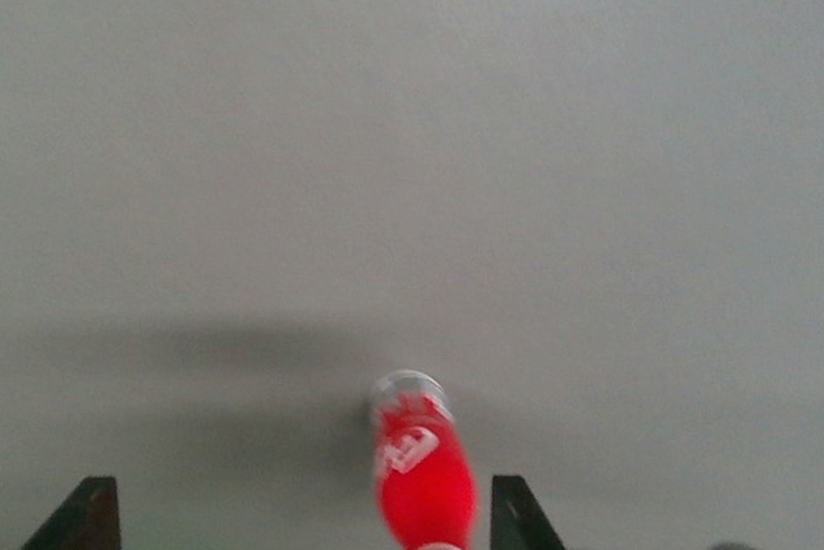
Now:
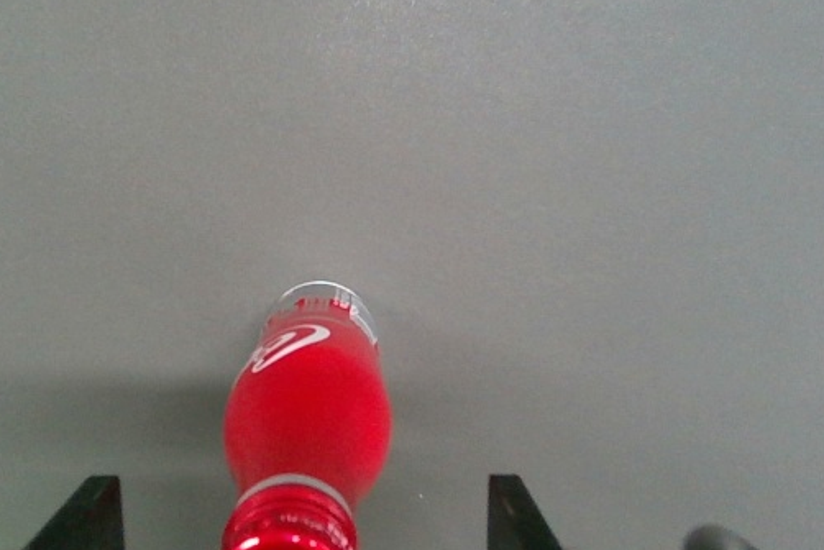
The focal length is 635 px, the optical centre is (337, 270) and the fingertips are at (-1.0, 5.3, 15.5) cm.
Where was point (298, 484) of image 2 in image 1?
out of view
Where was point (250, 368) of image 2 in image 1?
[389, 464]
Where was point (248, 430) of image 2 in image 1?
[404, 515]
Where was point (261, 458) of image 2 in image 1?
[417, 533]
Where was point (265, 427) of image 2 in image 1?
[415, 513]
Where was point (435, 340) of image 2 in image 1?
[492, 408]
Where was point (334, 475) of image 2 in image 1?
[456, 537]
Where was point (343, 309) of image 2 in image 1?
[432, 403]
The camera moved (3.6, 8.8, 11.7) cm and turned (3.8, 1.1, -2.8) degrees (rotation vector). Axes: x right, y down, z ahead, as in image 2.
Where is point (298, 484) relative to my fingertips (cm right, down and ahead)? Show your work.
Same point in image 1: out of view, so can't triangulate
Depth by eye ≈ 12.3 cm
Right of the camera = (x - centre x) * depth / focal length = (298 - 337) * 12.3 / 635 = -0.8 cm
Down from the camera = (y - centre y) * depth / focal length = (484 - 270) * 12.3 / 635 = 4.1 cm
Offset = (right, down, depth) - fingertips = (-0.8, 4.1, 12.3) - (-1.0, 5.3, 15.5) = (0.2, -1.2, -3.2) cm
Is that point where the fingertips would close? maybe
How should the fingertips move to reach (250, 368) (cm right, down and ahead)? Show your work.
Same point in image 1: (389, 464)
Lens distortion: small
With the camera's turn undone = (389, 464) rotated by (-3.8, -1.1, 2.8) degrees = (367, 513)
Disparity in y = 513 - 368 = 145 px
Pixels from centre = 513 - 270 = 243 px
Depth = (focal length * move down - pixels from centre * move ahead) / disparity = (635 * 8.8 - 243 * 11.7) / 145 = (5588 - 2843.1) / 145 = 2744.9 / 145 = 18.9 cm
Right of the camera = (x - centre x) * depth / focal length = (250 - 337) * 18.9 / 635 = -2.6 cm
Down from the camera = (y - centre y) * depth / focal length = (368 - 270) * 18.9 / 635 = 2.9 cm
Offset = (right, down, depth) - fingertips = (-2.6, 2.9, 18.9) - (-1.0, 5.3, 15.5) = (-1.6, -2.4, 3.4) cm
Is that point where the fingertips would close? no
